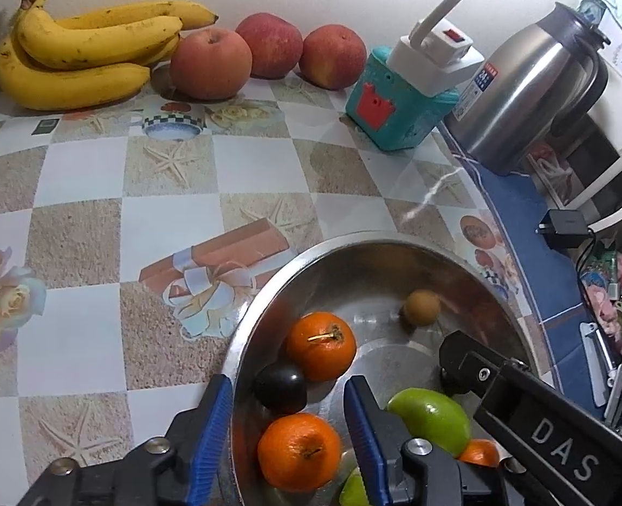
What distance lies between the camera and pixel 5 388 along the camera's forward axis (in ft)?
0.361

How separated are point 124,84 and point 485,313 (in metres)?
0.342

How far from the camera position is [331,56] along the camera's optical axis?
31.3 cm

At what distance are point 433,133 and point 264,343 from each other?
0.352 m

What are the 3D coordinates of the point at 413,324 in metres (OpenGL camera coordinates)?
(0.071, -0.047, -0.217)

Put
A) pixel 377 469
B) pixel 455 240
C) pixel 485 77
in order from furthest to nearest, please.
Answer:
pixel 485 77, pixel 455 240, pixel 377 469

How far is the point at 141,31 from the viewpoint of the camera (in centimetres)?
20.8

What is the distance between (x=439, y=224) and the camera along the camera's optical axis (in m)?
0.290

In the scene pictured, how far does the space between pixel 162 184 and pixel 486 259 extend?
0.945ft

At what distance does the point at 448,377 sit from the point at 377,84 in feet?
0.836

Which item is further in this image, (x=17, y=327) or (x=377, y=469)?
(x=17, y=327)

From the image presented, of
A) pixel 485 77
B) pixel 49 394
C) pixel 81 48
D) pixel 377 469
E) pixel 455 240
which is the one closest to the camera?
pixel 377 469

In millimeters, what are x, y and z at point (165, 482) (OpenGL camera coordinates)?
(-32, -50, -55)

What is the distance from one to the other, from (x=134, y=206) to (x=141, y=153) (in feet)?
0.165

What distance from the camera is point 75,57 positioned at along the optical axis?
188 mm

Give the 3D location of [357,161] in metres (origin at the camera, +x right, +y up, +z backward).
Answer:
(0.043, 0.083, -0.291)

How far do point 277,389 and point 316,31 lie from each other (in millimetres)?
356

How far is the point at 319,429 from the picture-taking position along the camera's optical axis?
0.136 m

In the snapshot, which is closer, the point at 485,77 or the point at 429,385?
the point at 429,385

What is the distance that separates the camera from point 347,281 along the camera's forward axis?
0.204 m

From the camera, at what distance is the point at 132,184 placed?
20.0 cm

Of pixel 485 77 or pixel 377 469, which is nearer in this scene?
pixel 377 469

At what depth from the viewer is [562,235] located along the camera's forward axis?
35.5 cm
